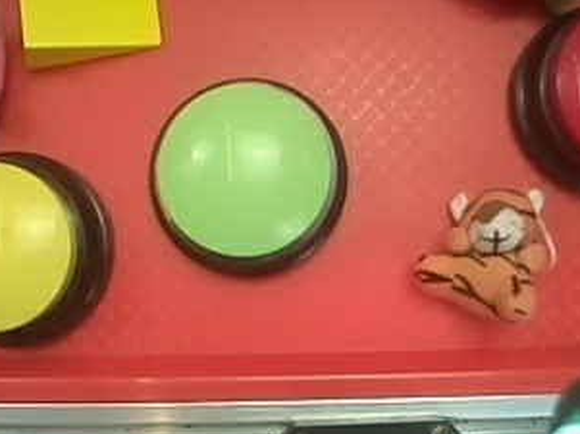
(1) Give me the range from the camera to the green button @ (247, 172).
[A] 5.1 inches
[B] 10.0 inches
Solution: [B] 10.0 inches
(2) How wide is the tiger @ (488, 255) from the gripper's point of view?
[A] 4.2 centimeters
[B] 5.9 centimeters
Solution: [A] 4.2 centimeters
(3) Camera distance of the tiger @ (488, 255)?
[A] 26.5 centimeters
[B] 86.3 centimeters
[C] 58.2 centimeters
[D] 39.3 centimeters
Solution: [A] 26.5 centimeters
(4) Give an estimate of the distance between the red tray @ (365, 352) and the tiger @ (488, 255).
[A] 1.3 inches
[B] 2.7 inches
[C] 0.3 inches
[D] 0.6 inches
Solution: [B] 2.7 inches
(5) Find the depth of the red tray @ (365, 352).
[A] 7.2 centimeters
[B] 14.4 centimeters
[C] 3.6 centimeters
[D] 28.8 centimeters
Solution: [D] 28.8 centimeters
